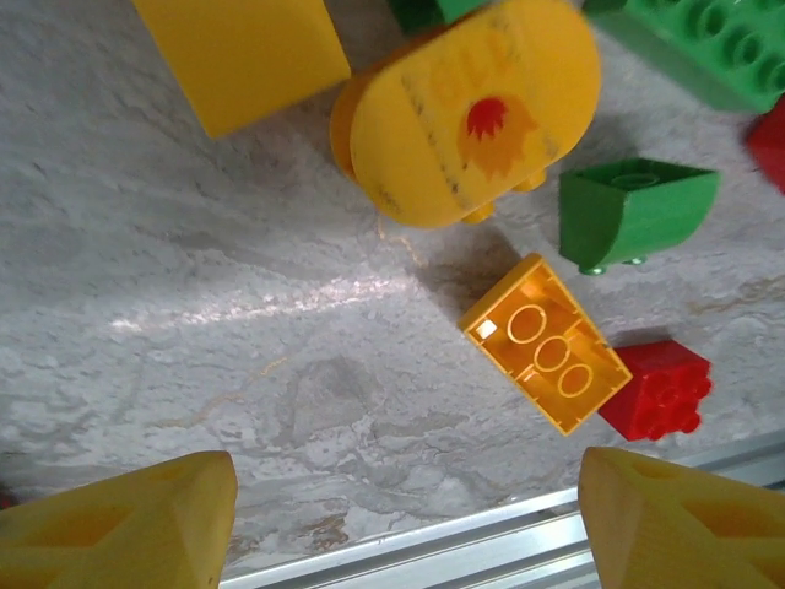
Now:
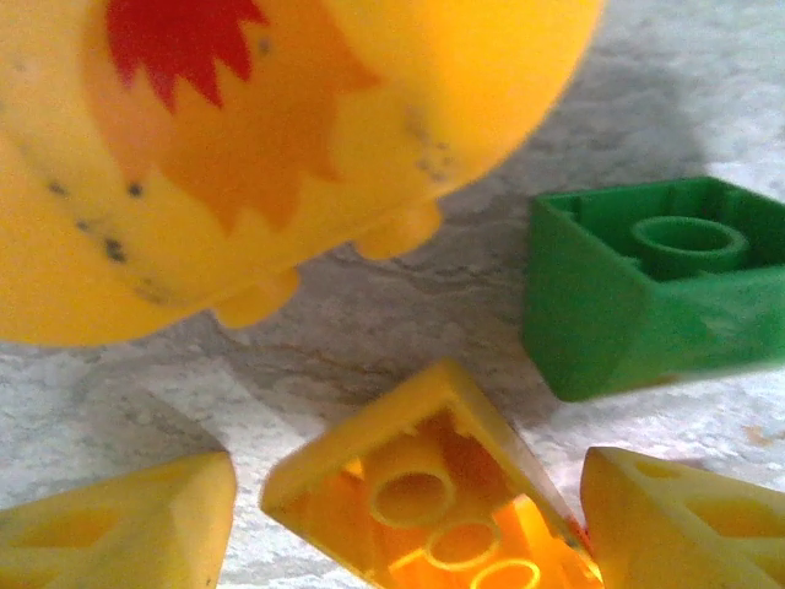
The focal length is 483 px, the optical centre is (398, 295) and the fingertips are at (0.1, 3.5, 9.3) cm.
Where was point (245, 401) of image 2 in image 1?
[423, 300]
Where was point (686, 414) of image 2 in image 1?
[650, 294]
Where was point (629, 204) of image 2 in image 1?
[605, 172]
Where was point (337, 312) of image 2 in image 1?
[471, 243]
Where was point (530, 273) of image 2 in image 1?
[561, 213]
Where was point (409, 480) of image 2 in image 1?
[526, 312]
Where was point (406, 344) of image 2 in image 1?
[503, 259]
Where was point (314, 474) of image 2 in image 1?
[481, 315]
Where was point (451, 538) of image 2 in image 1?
[546, 349]
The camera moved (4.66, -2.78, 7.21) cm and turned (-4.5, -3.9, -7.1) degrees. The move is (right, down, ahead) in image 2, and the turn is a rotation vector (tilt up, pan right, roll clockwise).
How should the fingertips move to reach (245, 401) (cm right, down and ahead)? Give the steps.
Match in image 1: (423, 300)
Lens distortion: small
With the camera's turn undone = (423, 300) rotated by (4.5, 3.9, 7.1) degrees = (458, 267)
Parallax in x = 458 - 245 = 213 px
Pixels from centre = 458 - 398 = 60 px
Depth = (focal length * move right - pixels from centre * move ahead) / parallax = (483 * 4.66 - 60 * 7.21) / 213 = (2250.78 - 432.6) / 213 = 1818.18 / 213 = 8.5 cm
Right of the camera = (x - centre x) * depth / focal length = (245 - 398) * 8.5 / 483 = -2.7 cm
Down from the camera = (y - centre y) * depth / focal length = (401 - 295) * 8.5 / 483 = 1.9 cm
From the fingertips = (right, down, depth) - fingertips = (-2.7, 1.9, 8.5) - (0.1, 3.5, 9.3) = (-2.8, -1.6, -0.8) cm
If I closed now, would that point be between the fingertips? no
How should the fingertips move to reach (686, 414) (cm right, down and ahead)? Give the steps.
Match in image 1: (650, 294)
Lens distortion: small
With the camera's turn undone = (650, 294) rotated by (4.5, 3.9, 7.1) degrees = (694, 290)
Parallax in y = 290 - 414 = -124 px
Pixels from centre = 290 - 295 = -5 px
Depth = (focal length * move down - pixels from centre * move ahead) / parallax = (483 * (-2.78) - (-5) * 7.21) / (-124) = (-1342.74 - (-36.05)) / (-124) = -1306.69 / (-124) = 10.5 cm
Right of the camera = (x - centre x) * depth / focal length = (686 - 398) * 10.5 / 483 = 6.3 cm
Down from the camera = (y - centre y) * depth / focal length = (414 - 295) * 10.5 / 483 = 2.6 cm
From the fingertips = (right, down, depth) - fingertips = (6.3, 2.6, 10.5) - (0.1, 3.5, 9.3) = (6.2, -0.9, 1.2) cm
If I closed now, would that point be between the fingertips? no
